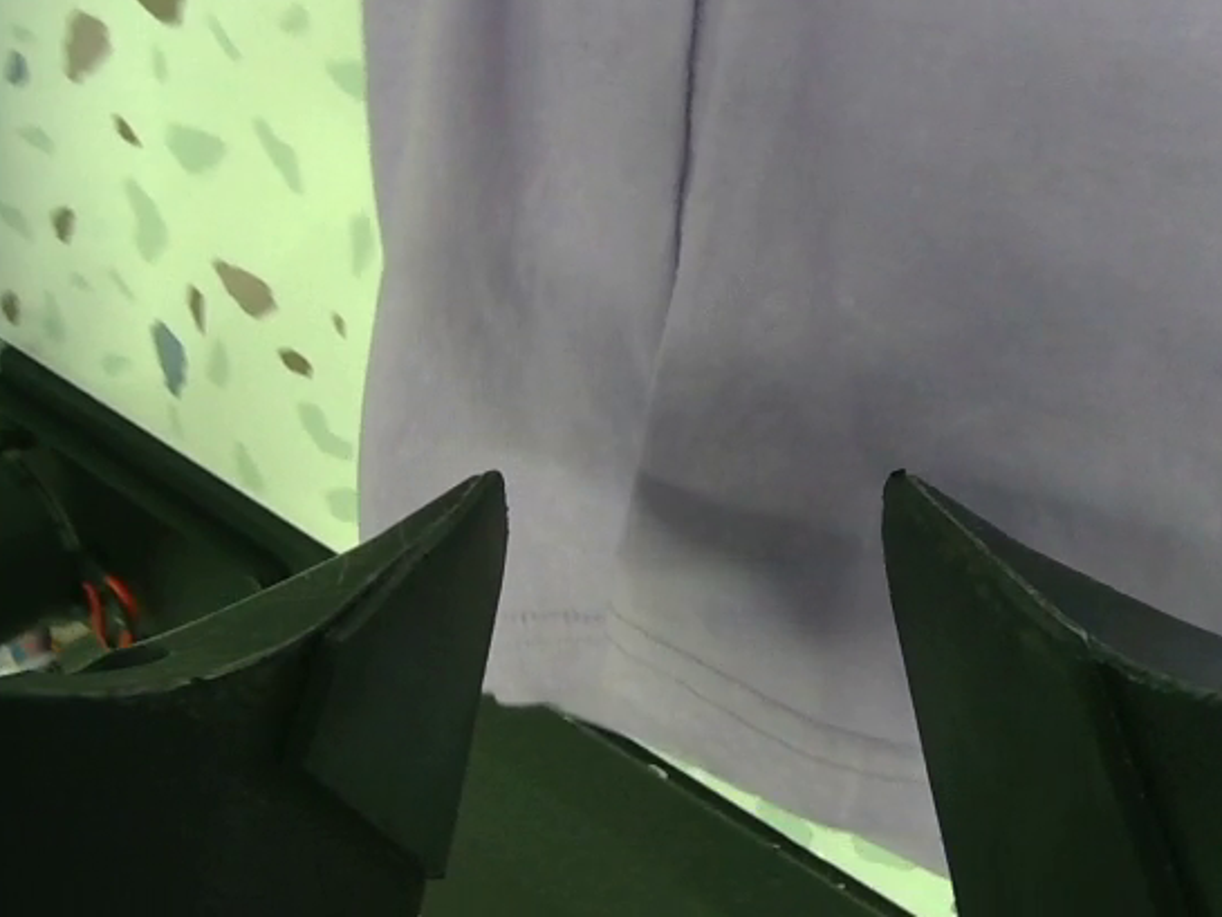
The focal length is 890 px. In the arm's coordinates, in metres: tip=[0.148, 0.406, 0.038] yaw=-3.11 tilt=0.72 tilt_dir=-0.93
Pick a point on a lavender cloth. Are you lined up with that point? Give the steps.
Lavender cloth: at (810, 167)
Spot straight below the gripper: (758, 447)
Gap right in the picture ≈ 0.010 m
Gap up in the picture ≈ 0.054 m
Picture right, in the arm's axes = (cos(yaw), sin(yaw)) = (cos(-3.11), sin(-3.11)) = (-1.000, -0.032)
Picture up, in the arm's axes = (-sin(yaw), cos(yaw)) = (0.032, -1.000)
Move = gap right * picture right + gap up * picture up = 0.010 * (-1.000, -0.032) + 0.054 * (0.032, -1.000) = (-0.008, -0.054) m
Target = tip + move = (0.148, 0.406) + (-0.008, -0.054) = (0.140, 0.352) m
Distance to move = sqrt((-0.008)^2 + (-0.054)^2) = 0.055 m
Lined up (within 0.02 m)? 0.055 >= 0.02, so no
